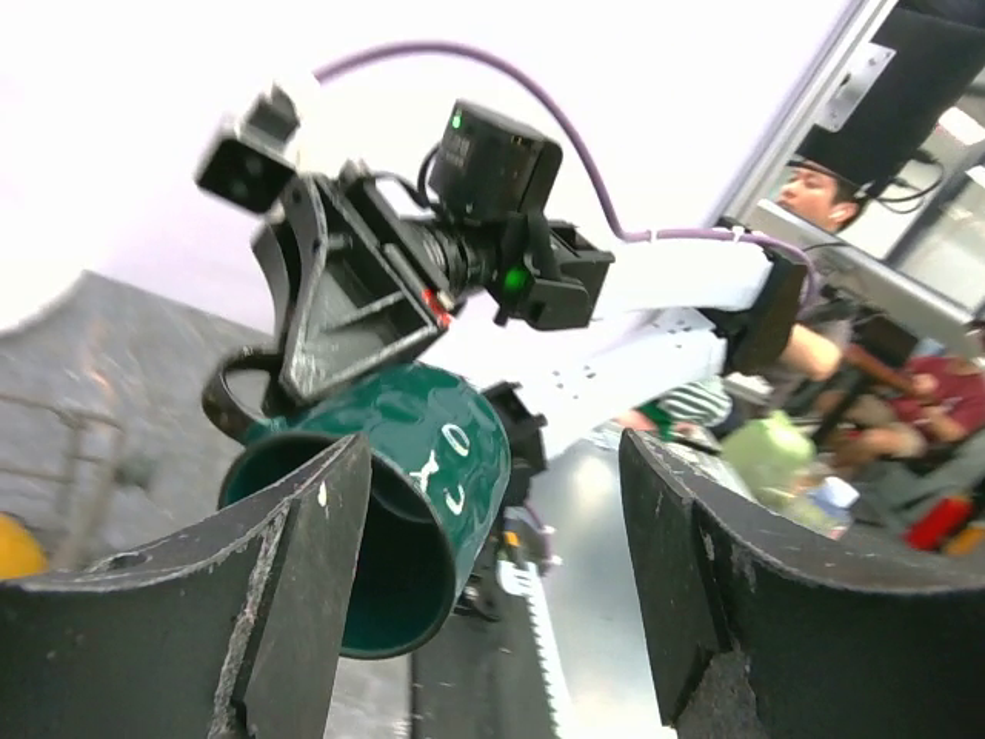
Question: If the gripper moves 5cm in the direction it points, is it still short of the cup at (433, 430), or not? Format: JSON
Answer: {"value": false}

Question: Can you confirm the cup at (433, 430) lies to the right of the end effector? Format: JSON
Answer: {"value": false}

